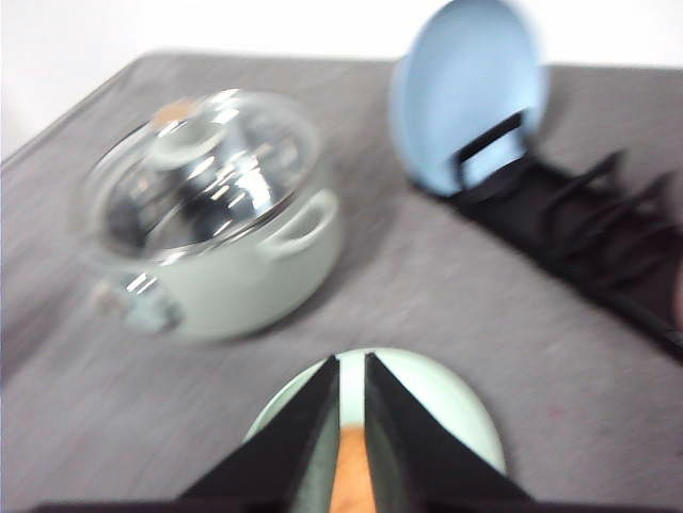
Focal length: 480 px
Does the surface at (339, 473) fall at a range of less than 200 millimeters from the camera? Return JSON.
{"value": false}

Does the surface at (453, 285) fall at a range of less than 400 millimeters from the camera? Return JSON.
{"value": false}

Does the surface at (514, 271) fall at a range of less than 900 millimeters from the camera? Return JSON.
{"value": true}

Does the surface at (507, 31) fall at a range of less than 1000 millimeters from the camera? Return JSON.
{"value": true}

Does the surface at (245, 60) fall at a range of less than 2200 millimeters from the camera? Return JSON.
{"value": true}

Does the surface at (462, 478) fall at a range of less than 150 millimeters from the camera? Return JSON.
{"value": true}

